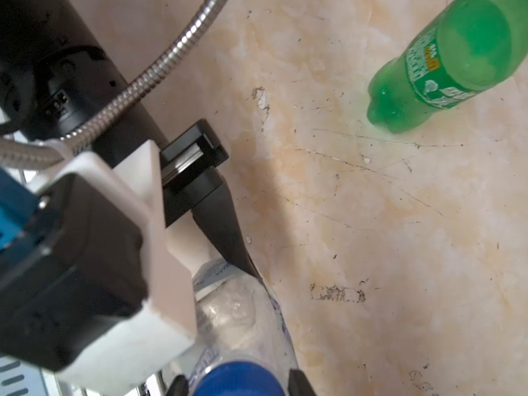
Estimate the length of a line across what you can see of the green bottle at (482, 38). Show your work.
True size ≈ 5.9 cm
Edges: (450, 3), (513, 71)
Size in the image = √((513 - 450)² + (71 - 3)²) = 93 px
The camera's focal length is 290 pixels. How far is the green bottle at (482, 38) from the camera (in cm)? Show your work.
Depth = focal length · true size / size in the image = 290 · 5.9 / 93 = 18.4 cm
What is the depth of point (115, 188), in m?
0.078
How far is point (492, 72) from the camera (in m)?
0.190
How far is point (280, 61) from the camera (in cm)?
28.1
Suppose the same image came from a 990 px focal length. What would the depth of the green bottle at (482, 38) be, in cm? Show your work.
Depth = focal length · true size / size in the image = 990 · 5.9 / 93 = 62.8 cm
